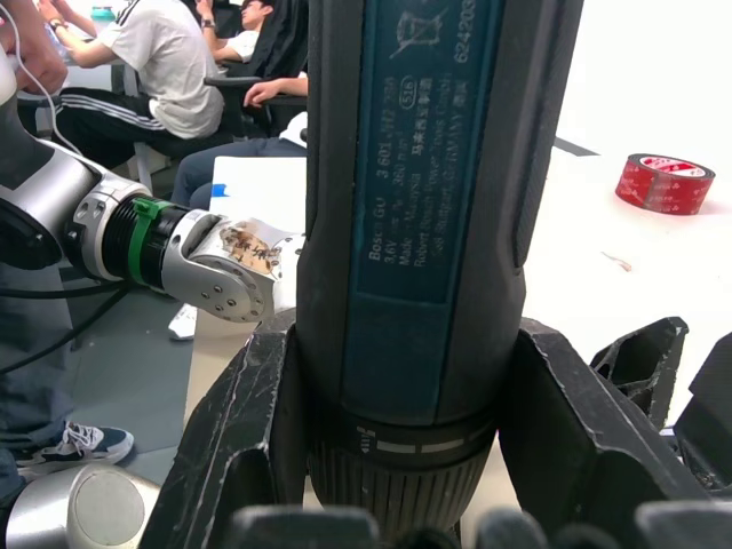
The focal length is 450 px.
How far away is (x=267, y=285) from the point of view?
26.0cm

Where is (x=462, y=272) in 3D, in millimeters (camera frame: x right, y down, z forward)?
(13, 0, 61)

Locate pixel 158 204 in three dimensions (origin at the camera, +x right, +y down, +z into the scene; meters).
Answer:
(-0.128, -0.044, 0.271)

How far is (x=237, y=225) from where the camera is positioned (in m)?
0.27

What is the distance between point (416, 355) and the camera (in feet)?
0.21

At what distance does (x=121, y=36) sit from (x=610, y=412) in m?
1.85

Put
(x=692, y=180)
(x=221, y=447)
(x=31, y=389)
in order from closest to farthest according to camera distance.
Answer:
1. (x=221, y=447)
2. (x=692, y=180)
3. (x=31, y=389)

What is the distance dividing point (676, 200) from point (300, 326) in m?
0.64

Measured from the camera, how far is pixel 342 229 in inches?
2.45

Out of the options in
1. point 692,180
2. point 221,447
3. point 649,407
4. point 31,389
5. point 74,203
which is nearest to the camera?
point 221,447

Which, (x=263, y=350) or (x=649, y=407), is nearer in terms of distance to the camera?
(x=263, y=350)

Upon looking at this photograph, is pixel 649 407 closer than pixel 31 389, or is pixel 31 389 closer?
pixel 649 407

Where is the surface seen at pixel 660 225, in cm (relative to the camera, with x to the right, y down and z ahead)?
(35.4, -6.1, 53.9)

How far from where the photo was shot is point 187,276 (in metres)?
0.26

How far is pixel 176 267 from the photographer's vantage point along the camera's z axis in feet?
0.86

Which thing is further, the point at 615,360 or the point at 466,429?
the point at 615,360

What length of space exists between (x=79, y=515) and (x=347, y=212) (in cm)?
34.3

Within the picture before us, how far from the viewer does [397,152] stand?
5.8 cm

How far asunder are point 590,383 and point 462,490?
3.3 centimetres

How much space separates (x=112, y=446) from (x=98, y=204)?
0.92 meters

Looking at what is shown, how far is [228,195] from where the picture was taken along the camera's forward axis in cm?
53.4

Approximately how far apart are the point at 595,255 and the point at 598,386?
441 millimetres

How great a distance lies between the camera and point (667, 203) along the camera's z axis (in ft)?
1.85
